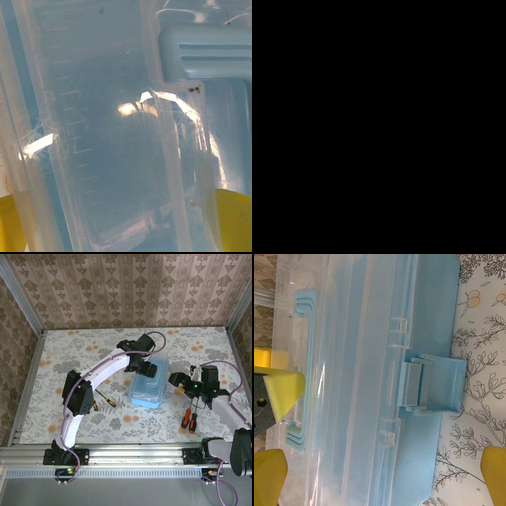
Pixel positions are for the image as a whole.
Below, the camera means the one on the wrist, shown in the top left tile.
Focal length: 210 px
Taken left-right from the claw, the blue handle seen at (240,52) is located 124 mm to the right.
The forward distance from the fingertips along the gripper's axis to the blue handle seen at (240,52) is 150 mm.
